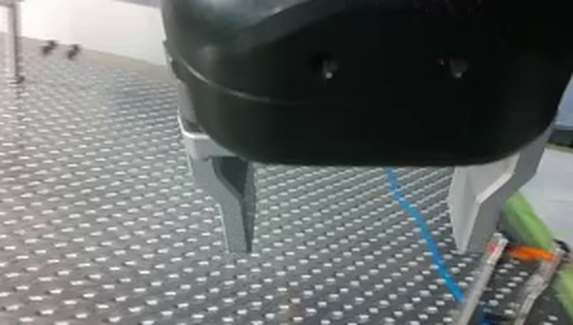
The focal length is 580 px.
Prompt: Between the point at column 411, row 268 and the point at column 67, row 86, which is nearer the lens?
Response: the point at column 411, row 268

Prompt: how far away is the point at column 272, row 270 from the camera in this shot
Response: 44.7 cm

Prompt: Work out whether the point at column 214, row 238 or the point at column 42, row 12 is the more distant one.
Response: the point at column 42, row 12

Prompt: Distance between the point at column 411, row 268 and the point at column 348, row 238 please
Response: 6.3 cm

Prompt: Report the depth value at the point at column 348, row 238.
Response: 51.6 cm

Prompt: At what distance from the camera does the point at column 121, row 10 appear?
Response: 123.1 cm

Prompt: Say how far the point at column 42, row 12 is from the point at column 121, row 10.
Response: 15.0 cm

